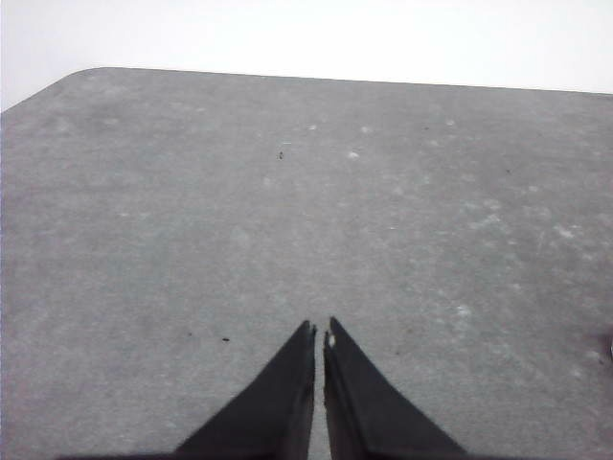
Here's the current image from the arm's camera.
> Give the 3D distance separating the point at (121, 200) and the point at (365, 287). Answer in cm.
~22.6 cm
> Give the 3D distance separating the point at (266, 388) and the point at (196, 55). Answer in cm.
~68.3 cm
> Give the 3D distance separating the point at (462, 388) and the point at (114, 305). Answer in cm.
~21.5 cm
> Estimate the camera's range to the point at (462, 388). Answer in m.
~0.239 m
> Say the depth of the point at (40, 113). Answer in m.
~0.526 m
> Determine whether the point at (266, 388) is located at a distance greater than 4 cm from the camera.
yes
